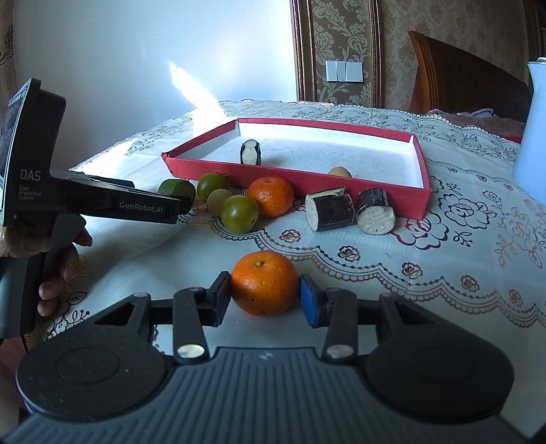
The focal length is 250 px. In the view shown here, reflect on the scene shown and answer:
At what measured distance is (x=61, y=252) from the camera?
0.514 ft

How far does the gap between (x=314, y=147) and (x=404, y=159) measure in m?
0.141

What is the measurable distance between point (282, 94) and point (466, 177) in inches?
32.57

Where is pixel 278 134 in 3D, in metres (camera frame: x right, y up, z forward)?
(0.023, 0.142, 0.427)

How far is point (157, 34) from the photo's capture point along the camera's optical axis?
0.733 m

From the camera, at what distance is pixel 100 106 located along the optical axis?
0.824 metres

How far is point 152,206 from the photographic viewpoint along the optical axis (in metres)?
0.179

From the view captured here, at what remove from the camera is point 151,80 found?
831mm

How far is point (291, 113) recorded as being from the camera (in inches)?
23.71

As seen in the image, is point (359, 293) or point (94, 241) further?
point (94, 241)

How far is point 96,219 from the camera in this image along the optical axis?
0.861ft

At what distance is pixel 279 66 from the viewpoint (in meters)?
0.875

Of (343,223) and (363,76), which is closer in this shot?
(343,223)

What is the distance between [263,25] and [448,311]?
103.8 centimetres

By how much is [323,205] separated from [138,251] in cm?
16.9

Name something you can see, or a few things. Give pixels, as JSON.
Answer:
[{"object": "pale blue kettle", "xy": [532, 137]}, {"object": "lace tablecloth", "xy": [444, 246]}]

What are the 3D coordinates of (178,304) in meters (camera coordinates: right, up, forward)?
(-0.030, -0.031, 0.081)

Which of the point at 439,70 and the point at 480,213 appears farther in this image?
the point at 439,70
